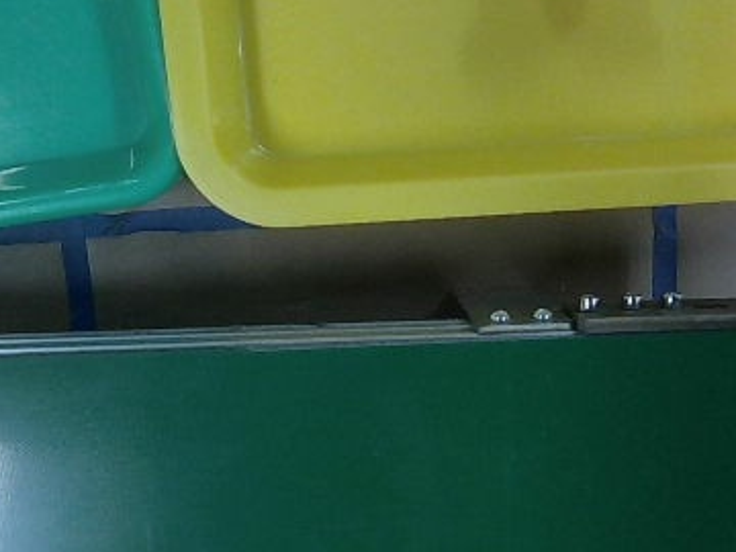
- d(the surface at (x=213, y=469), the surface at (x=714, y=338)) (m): 0.176
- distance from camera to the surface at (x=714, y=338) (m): 0.318
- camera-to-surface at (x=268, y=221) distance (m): 0.350
